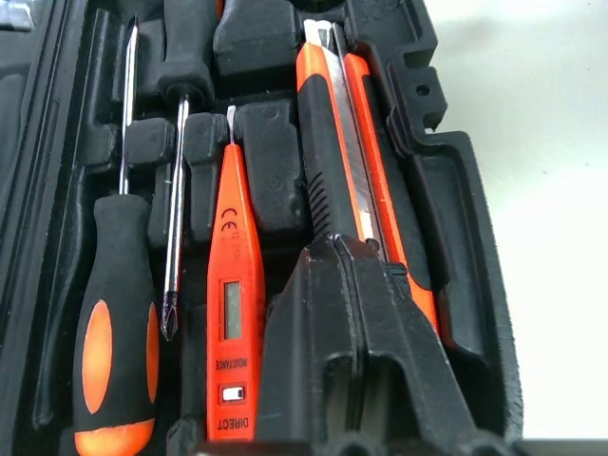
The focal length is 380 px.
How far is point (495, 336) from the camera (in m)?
0.096
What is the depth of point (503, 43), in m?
0.158
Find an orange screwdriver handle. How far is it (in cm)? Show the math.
Position in the image: (235, 275)
Edges: (207, 292), (264, 292)
Span in the image = 264 - 207 = 57 px
Actual span ~ 1.7 cm
Depth = focal length * actual span / span in the image = 380 * 1.7 / 57 = 11.3 cm
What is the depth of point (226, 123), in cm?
13.6
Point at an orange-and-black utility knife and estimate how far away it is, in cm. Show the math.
Position in the image: (349, 194)
Edges: (308, 193), (384, 172)
Span in the image = sqrt((384 - 308)**2 + (193 - 172)**2) = 79 px
Actual span ~ 2.6 cm
Depth = focal length * actual span / span in the image = 380 * 2.6 / 79 = 12.5 cm
